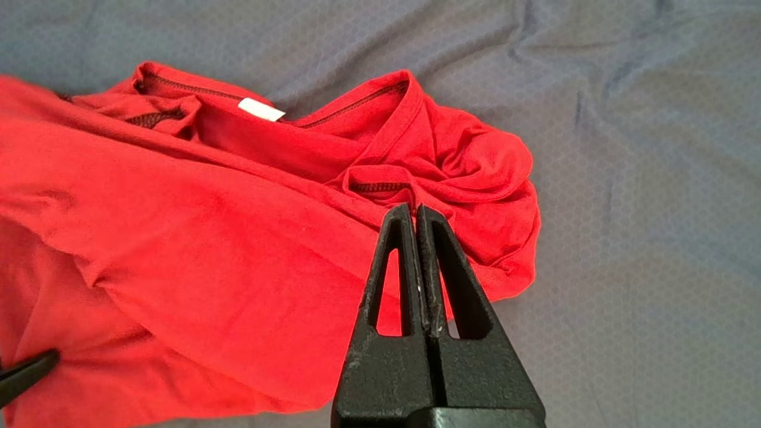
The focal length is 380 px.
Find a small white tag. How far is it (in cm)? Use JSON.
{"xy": [265, 112], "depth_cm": 27.5}
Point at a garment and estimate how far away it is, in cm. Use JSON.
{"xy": [191, 210], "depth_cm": 22.7}
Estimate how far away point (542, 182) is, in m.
0.298
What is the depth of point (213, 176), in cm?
22.1
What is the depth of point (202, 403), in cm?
24.4
